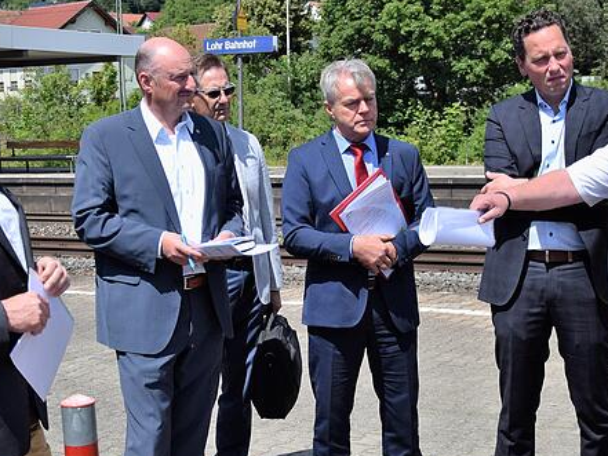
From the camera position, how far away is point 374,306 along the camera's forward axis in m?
5.29

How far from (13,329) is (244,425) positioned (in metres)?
2.71

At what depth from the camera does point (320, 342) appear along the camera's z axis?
535 centimetres

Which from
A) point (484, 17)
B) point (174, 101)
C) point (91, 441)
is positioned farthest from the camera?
point (484, 17)

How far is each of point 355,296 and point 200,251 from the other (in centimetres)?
106

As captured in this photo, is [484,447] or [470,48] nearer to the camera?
[484,447]

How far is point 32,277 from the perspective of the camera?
11.3 ft

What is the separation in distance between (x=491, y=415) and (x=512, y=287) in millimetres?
2573

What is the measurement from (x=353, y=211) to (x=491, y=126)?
0.78 m

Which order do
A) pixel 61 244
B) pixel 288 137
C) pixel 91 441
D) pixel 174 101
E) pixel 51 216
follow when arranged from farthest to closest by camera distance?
1. pixel 288 137
2. pixel 51 216
3. pixel 61 244
4. pixel 174 101
5. pixel 91 441

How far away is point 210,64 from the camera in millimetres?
6120

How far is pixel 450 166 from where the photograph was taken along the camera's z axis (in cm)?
3210

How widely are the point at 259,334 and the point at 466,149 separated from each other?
28311 mm

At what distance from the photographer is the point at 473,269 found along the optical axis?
12.4 m

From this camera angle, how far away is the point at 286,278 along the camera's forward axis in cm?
1285

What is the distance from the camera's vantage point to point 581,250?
4935mm

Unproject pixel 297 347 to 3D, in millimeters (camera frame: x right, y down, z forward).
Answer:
(-36, 634, 5829)

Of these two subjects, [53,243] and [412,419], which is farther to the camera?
[53,243]

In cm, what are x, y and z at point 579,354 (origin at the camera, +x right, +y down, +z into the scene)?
(125, 57, 498)

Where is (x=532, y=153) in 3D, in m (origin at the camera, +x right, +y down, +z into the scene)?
(1.06, -0.34, 5.09)

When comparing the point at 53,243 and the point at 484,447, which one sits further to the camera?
the point at 53,243

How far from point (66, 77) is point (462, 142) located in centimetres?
2187

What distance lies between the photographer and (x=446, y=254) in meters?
13.2
